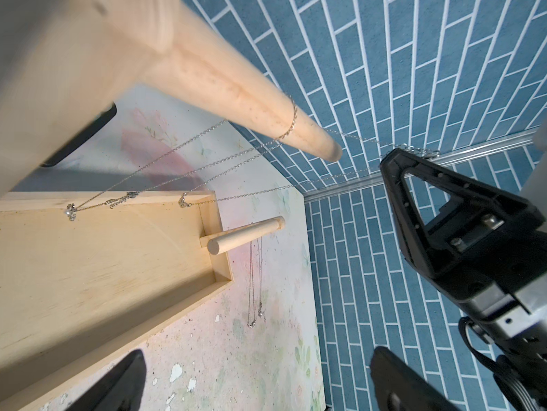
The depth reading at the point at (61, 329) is 191 millimetres.
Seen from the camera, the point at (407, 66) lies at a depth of 487 millimetres.
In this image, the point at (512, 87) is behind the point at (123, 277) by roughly 305 millimetres.
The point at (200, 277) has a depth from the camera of 359 millimetres.
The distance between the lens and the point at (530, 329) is 125 millimetres.
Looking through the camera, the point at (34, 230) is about 190 millimetres away.
